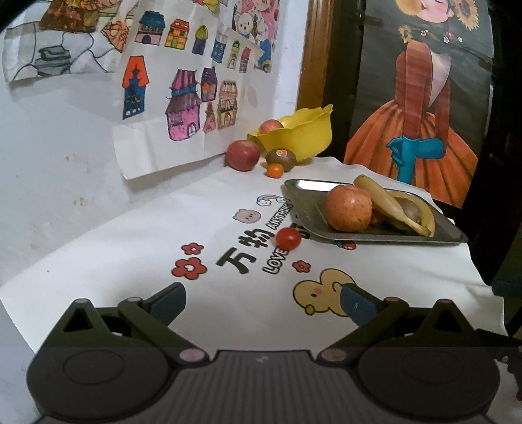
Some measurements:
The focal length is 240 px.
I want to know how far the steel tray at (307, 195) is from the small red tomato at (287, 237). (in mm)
178
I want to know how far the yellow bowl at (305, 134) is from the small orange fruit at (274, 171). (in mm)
122
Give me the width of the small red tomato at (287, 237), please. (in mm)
27
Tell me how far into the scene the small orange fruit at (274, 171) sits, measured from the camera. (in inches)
18.2
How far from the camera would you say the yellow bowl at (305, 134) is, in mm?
499
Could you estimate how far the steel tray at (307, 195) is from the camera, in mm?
407
